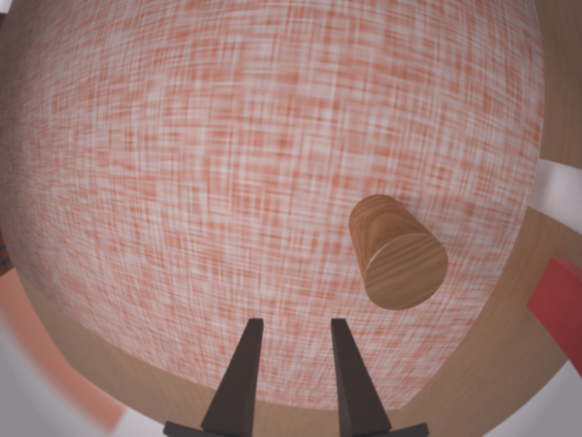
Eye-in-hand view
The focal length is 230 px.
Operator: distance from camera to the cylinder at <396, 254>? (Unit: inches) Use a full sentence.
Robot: The cylinder at <396, 254> lies at roughly 3.7in from the camera.
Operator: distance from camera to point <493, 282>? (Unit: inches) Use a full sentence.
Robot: Point <493, 282> lies at roughly 6.6in from the camera.
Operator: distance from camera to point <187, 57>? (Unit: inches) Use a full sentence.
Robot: Point <187, 57> lies at roughly 5.4in from the camera.
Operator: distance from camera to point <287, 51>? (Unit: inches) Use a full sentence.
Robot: Point <287, 51> lies at roughly 5.1in from the camera.
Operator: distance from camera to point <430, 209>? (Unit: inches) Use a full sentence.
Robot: Point <430, 209> lies at roughly 6.1in from the camera.
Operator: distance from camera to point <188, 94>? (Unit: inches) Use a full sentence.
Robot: Point <188, 94> lies at roughly 5.8in from the camera.
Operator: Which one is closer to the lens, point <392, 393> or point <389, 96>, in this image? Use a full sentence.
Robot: Out of point <392, 393> and point <389, 96>, closest to the camera is point <389, 96>.
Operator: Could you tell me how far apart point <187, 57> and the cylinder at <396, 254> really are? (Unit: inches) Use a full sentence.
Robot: Measured point to point, point <187, 57> and the cylinder at <396, 254> are 7.5in apart.
